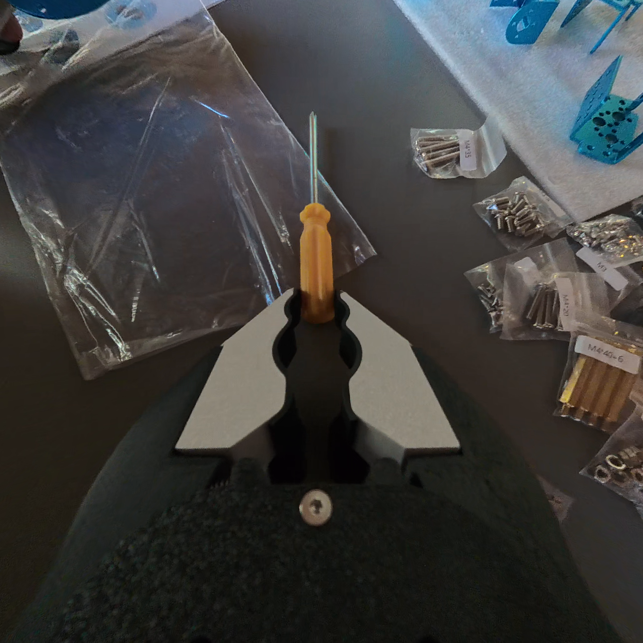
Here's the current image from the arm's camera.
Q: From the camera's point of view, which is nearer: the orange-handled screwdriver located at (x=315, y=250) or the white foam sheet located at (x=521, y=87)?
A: I'd say the orange-handled screwdriver.
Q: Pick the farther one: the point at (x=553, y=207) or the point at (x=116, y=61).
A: The point at (x=116, y=61) sits farther back.
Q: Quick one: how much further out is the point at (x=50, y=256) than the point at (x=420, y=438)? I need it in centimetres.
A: The point at (x=50, y=256) is 9.4 cm farther back.
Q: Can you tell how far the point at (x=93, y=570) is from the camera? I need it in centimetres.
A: The camera is 4.5 cm from the point at (x=93, y=570).
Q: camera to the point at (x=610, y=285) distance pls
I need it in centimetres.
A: The depth is 15.2 cm.
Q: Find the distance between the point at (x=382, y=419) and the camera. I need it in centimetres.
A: Estimated at 7.0 cm.
